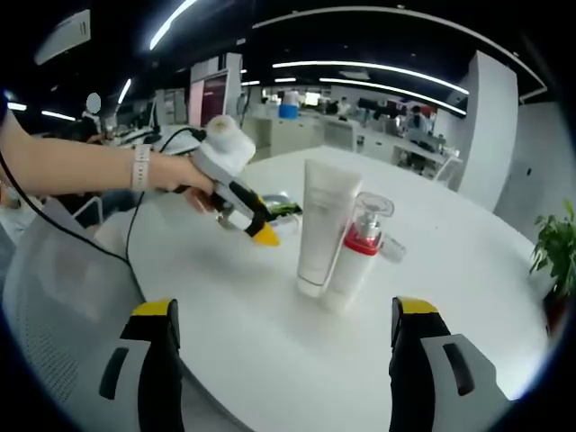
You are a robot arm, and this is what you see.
1. quick q: the spot at x=281, y=71 under 740 cm from the cam? Yes or no?
Yes.
2. Is it the case that the spot at x=231, y=133 lies farther from the camera than the spot at x=285, y=76? Yes or no?
No.
3. Can you see whether the spot at x=144, y=242 or the spot at x=239, y=137 is farther from the camera?
The spot at x=144, y=242.
4. Is the spot at x=343, y=274 at less than 10 cm from the camera? Yes or no?
No.
